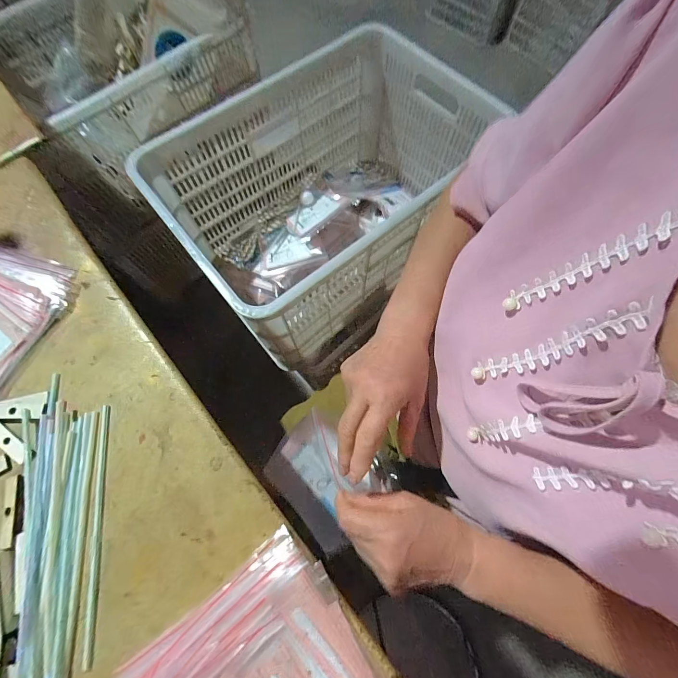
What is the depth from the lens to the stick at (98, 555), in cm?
29.7
